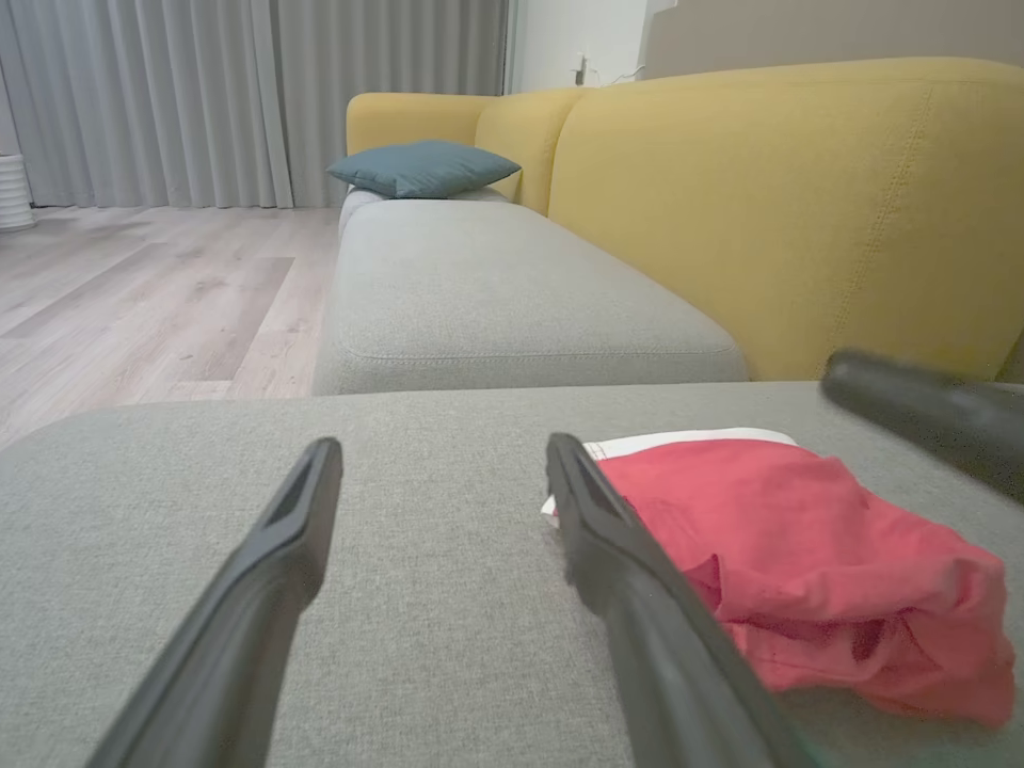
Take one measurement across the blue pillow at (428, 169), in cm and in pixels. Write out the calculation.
Physical span ≈ 66.2 cm
Endpoints: (327, 169), (519, 169)
Apparent span = 519 - 327 = 192 px
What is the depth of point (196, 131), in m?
3.248
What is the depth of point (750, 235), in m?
0.723
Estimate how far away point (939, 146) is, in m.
0.512
